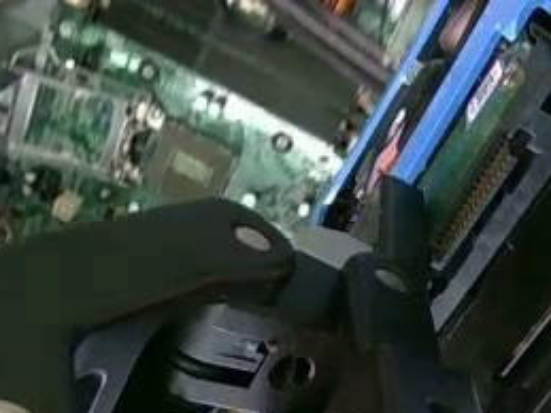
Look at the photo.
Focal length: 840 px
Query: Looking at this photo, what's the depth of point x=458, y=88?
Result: That's 15.0 cm.
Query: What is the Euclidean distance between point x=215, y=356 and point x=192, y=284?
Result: Around 1.4 cm.
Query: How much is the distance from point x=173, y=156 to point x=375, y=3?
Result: Estimated: 15.2 cm.
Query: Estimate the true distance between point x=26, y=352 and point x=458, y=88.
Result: roughly 9.6 cm
